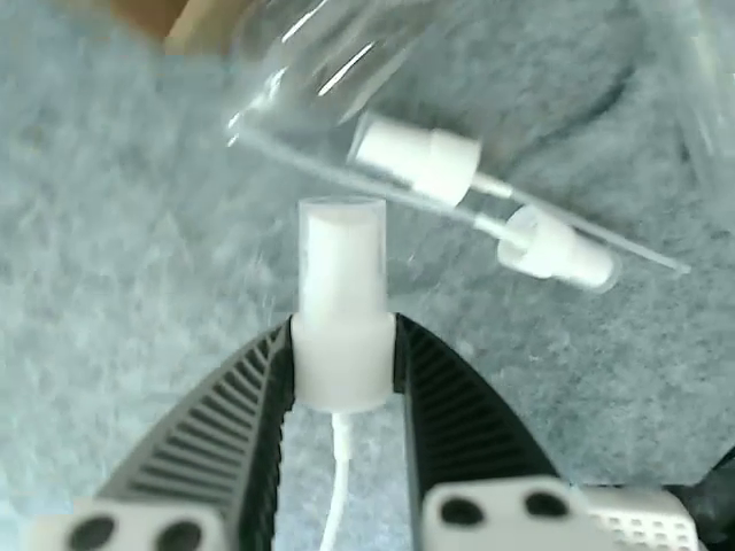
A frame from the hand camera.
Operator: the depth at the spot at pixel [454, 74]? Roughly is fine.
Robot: Maybe 7 inches.
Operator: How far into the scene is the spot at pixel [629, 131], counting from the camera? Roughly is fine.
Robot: Estimated at 8 inches.
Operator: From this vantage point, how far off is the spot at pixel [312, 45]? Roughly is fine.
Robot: Its depth is about 7 inches.
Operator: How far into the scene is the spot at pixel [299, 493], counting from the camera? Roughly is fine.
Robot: Looks like 10 inches.
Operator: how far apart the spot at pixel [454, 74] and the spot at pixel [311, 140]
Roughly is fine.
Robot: Somewhere around 2 inches.
